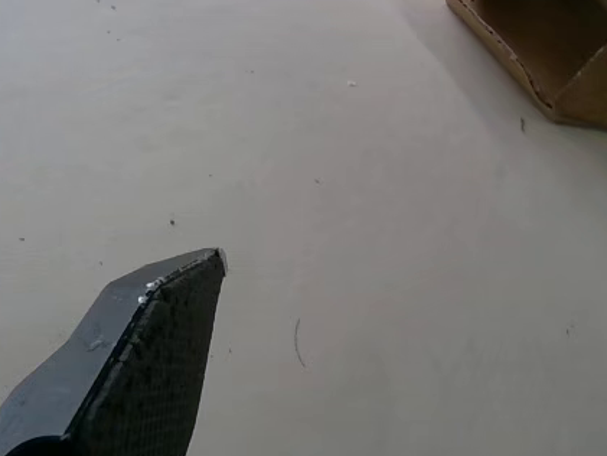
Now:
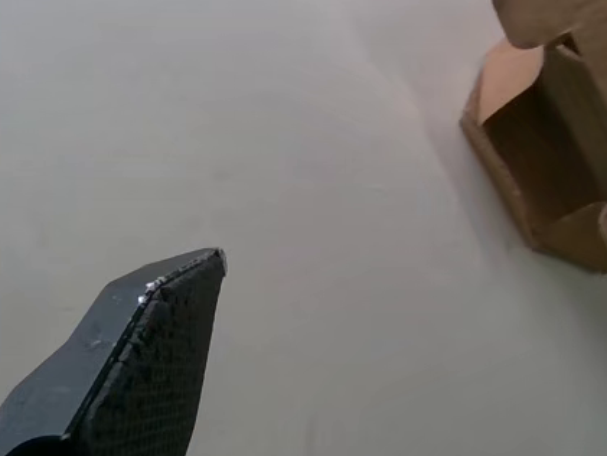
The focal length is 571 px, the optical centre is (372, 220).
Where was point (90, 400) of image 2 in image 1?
on the gripper
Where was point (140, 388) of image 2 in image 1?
on the gripper
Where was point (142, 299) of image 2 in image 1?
on the gripper
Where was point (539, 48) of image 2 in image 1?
out of view
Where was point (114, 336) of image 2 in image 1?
on the gripper
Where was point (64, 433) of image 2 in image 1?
on the gripper
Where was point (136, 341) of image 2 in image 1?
on the gripper
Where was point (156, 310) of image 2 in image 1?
on the gripper
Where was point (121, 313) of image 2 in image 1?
on the gripper
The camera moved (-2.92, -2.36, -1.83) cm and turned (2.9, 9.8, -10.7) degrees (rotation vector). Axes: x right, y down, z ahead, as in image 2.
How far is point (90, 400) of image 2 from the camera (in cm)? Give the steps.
Same point in image 1: it moves with the camera, so can't triangulate
Depth ≈ 5.9 cm
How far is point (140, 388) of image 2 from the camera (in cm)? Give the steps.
Same point in image 1: it moves with the camera, so can't triangulate
Depth ≈ 6.6 cm
